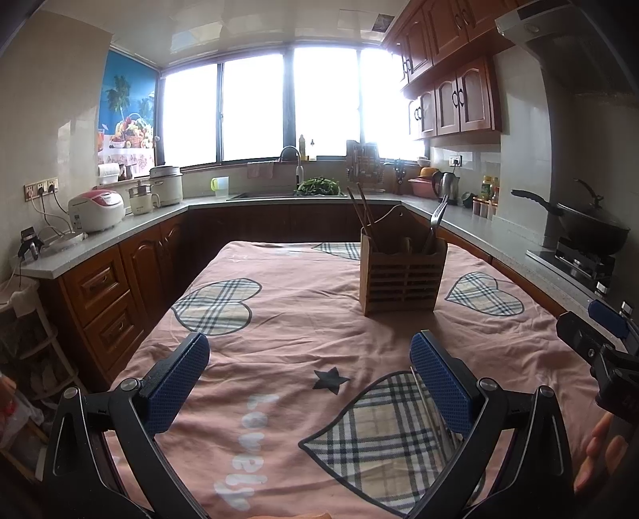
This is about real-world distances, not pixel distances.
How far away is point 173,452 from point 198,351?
0.20 meters

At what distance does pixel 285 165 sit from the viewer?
1942 millimetres

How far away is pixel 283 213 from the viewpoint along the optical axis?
1.55 metres

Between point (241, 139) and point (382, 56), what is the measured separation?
165.9cm

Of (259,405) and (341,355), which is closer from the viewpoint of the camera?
(259,405)

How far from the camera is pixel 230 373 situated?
0.29 meters

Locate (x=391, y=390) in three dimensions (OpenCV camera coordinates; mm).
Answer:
(105, 159, 264)

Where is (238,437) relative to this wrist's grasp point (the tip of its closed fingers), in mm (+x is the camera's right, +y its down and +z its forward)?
(-72, 149, 73)

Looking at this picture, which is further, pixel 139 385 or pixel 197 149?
pixel 197 149

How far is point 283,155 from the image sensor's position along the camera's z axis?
1.94m

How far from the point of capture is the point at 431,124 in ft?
4.59

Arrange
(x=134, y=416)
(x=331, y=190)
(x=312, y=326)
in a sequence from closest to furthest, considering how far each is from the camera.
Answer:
(x=134, y=416) → (x=312, y=326) → (x=331, y=190)

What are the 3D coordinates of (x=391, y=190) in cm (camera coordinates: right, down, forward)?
(67.7, -57.8, 185.2)

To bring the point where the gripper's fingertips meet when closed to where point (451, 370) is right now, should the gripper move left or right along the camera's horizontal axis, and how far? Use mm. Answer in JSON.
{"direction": "right", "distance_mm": 53}

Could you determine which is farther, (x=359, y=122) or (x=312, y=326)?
(x=359, y=122)

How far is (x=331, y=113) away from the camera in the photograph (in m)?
1.98

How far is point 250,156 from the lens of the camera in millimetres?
2136

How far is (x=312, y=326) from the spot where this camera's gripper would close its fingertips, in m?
0.28

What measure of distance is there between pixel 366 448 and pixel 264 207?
1482mm

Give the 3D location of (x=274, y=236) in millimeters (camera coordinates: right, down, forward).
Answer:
(-219, -165, 1610)

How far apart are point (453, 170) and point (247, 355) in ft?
6.58

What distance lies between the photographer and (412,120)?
1688 millimetres

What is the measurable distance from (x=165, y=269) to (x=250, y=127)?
60.49 inches

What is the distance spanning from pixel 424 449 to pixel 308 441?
0.406 ft

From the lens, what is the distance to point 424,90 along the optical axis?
4.462 ft

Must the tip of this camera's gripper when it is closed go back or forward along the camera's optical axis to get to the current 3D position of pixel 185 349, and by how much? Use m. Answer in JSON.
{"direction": "back", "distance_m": 0.044}

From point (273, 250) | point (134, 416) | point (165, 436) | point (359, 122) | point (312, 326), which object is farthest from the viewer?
point (359, 122)
